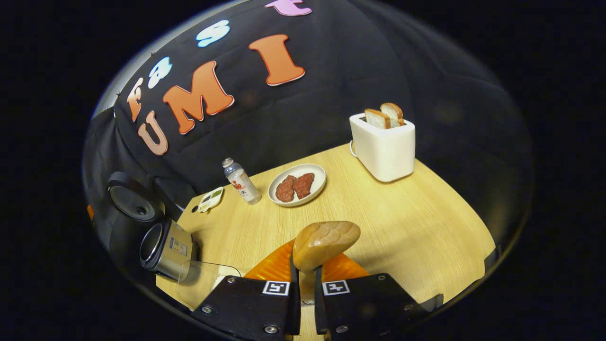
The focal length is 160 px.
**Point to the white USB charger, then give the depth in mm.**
I can't tell, because I don't see any white USB charger.

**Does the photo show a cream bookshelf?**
no

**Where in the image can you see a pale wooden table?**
(402, 213)

